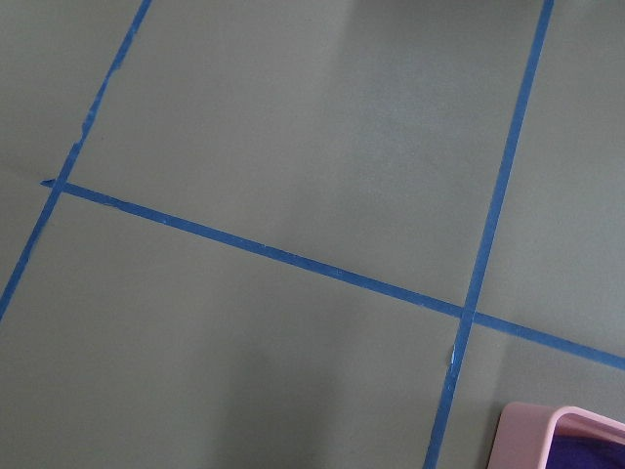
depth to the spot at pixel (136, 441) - 383mm
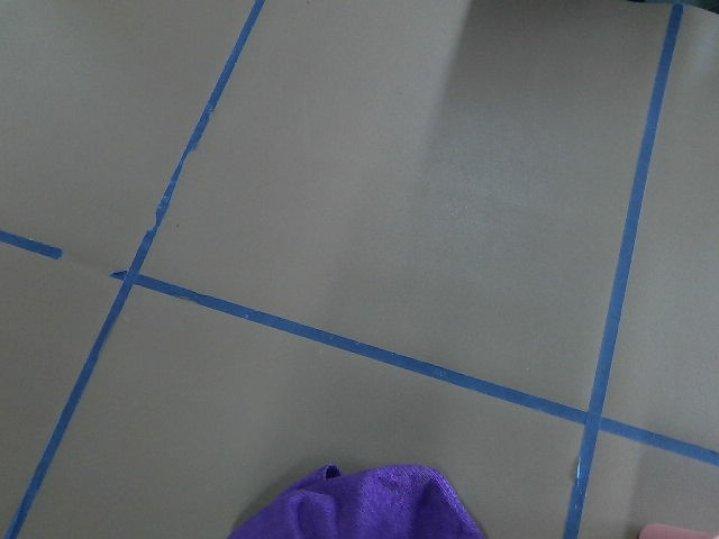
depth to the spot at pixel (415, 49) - 507mm
